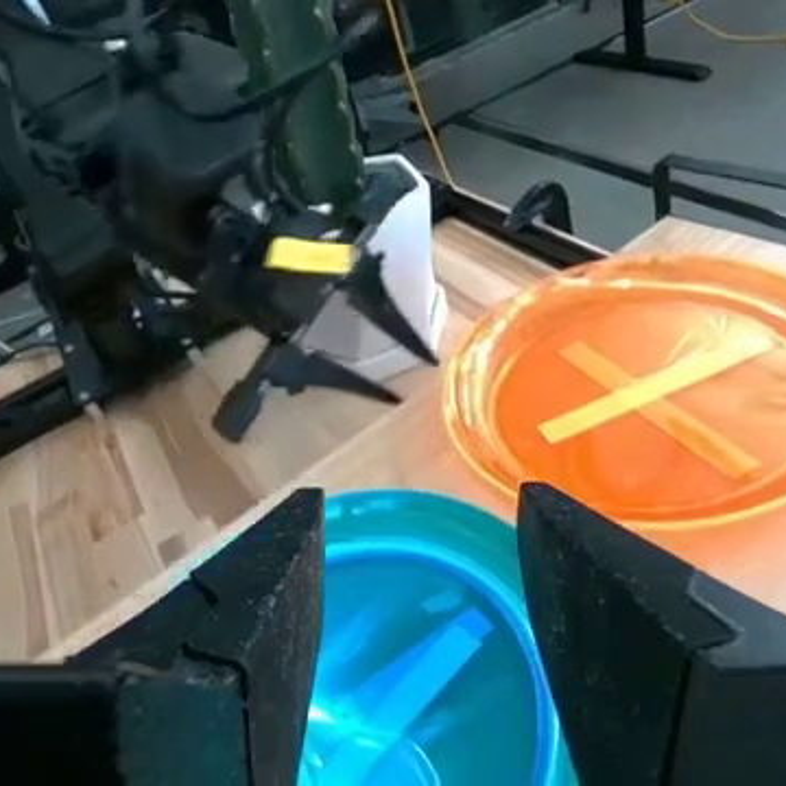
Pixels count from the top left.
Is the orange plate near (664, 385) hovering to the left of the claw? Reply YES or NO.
NO

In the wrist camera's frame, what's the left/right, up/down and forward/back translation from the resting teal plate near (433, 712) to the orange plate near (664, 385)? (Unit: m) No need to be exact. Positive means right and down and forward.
[0.10, -0.10, 0.08]

